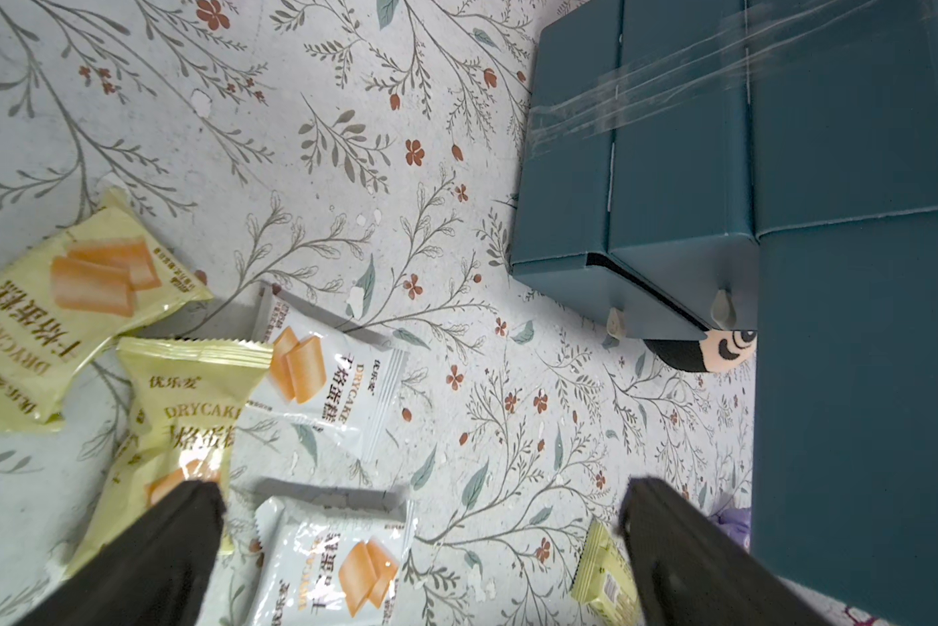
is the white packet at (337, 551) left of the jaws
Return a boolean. true
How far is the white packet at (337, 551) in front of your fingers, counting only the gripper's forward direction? 6.1 centimetres
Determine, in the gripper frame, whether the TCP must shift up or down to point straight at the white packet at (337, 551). down
